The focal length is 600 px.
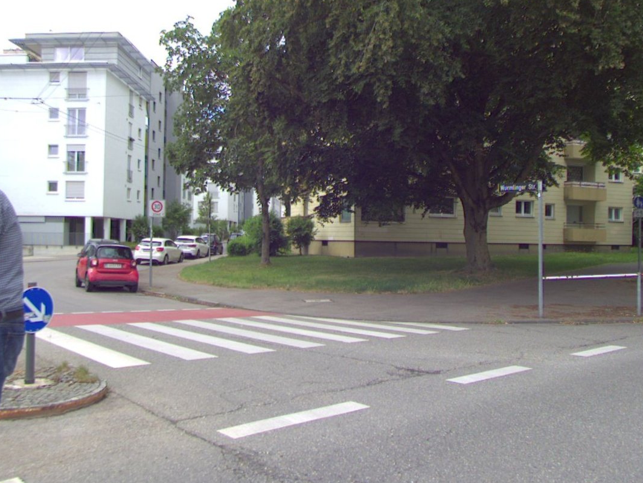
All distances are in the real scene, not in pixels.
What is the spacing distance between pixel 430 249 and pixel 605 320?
21.1 meters

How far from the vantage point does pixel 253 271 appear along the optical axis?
76.3 ft

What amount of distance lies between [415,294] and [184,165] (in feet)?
48.7

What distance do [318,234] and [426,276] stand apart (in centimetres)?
1536

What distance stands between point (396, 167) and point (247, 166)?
25.2ft

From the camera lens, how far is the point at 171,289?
18.9 m

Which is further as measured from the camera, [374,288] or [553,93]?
[374,288]

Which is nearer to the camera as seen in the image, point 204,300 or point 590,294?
point 204,300

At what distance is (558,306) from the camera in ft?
50.2

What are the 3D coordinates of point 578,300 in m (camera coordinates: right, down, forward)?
(6.75, 1.48, 16.64)

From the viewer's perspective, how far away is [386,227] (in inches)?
1299

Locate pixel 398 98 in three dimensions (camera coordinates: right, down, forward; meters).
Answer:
(1.99, -3.62, 15.94)

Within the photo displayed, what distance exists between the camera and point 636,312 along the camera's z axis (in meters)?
14.4

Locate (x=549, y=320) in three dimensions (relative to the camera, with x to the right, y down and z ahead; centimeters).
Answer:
(473, 159, 1310)

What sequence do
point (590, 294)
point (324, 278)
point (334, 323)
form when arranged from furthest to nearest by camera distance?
point (324, 278) → point (590, 294) → point (334, 323)

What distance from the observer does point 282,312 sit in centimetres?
1392

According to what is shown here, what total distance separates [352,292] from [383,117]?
4.95 meters

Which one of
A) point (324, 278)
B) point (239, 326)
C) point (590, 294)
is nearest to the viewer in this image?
point (239, 326)

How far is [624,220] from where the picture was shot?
43247mm

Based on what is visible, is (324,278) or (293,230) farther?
(293,230)

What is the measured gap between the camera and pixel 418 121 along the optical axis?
17172mm

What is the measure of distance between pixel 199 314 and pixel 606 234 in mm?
35770

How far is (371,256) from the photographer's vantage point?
3068 centimetres
